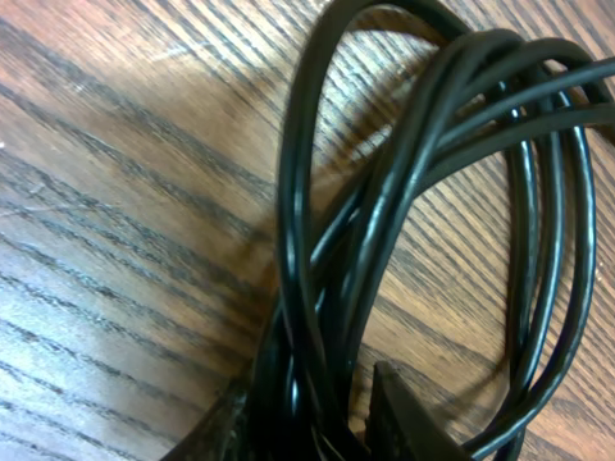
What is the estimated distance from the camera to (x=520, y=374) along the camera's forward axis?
0.365 ft

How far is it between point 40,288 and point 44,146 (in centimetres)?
2.9

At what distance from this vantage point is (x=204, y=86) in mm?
89

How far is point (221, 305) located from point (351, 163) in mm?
45

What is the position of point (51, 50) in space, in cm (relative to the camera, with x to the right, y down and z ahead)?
(-4.9, -3.5, 8.2)

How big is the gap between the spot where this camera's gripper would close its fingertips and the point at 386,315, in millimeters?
23

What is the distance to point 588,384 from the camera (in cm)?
12.3

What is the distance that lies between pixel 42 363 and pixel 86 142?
0.156 feet

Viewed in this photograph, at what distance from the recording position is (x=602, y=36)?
0.106m

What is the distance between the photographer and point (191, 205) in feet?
0.301

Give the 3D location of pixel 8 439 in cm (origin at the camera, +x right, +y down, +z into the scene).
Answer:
(-6.4, 4.5, 9.2)

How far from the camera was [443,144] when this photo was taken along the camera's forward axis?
0.296 ft

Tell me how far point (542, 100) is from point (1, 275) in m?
0.125

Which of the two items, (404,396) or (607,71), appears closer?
(404,396)

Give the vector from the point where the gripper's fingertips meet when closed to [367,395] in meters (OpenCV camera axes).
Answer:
(0.011, 0.008, 0.012)

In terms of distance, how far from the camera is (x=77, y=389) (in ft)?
0.305

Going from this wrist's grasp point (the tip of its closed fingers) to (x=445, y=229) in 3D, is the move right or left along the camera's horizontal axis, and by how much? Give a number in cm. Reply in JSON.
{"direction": "right", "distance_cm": 3.1}

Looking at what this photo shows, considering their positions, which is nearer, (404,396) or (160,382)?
(404,396)

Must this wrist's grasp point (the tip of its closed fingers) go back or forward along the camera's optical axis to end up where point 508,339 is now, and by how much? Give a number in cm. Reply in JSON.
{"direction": "forward", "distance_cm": 1.9}

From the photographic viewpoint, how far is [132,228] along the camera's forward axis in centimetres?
9.0

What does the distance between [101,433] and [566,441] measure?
132 millimetres

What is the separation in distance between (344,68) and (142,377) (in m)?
0.083

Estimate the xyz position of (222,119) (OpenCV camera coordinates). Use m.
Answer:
(-0.018, -0.024, 0.090)

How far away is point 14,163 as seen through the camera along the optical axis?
0.276ft

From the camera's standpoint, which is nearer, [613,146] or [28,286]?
[28,286]
